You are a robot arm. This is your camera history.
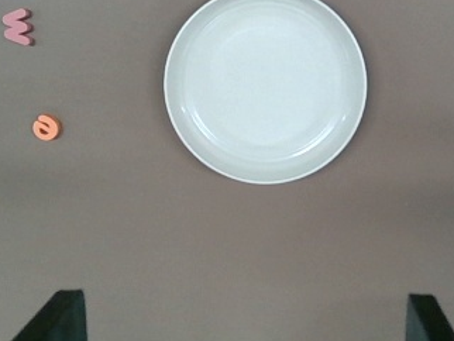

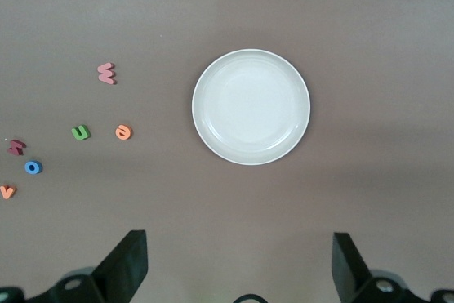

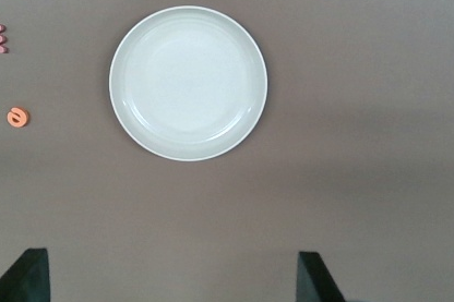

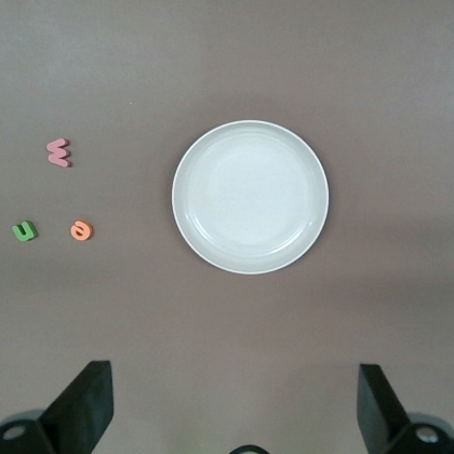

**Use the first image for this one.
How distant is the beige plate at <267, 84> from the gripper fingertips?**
400 mm

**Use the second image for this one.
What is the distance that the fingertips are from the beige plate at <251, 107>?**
398 mm

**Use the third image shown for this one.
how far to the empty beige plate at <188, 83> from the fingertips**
398 mm

